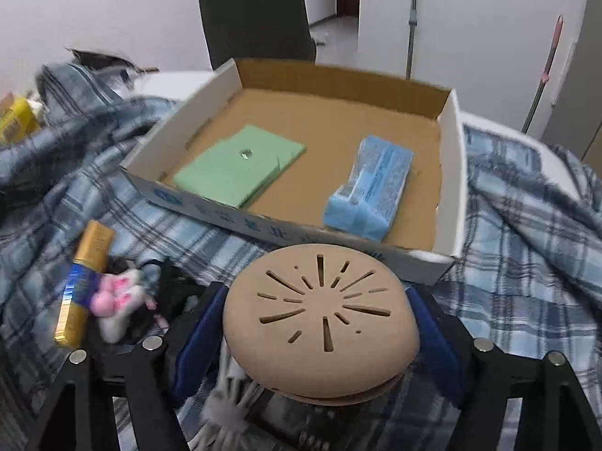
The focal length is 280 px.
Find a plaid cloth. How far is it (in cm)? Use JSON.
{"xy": [546, 254], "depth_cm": 16.0}
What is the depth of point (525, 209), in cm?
17.7
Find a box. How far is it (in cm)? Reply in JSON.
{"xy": [447, 199], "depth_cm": 18.0}
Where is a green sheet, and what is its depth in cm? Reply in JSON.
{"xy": [238, 164], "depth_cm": 22.1}
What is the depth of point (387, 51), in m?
1.099
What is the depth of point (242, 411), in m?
0.106
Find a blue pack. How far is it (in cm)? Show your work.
Position in the image: (374, 185)
Opposite edges: (348, 180), (400, 199)
Size in the image = sqrt((400 - 348)**2 + (199 - 180)**2) = 55 px
Actual size ~ 3.6 cm
Distance = focal length * actual size / size in the image = 280 * 3.6 / 55 = 18.3 cm
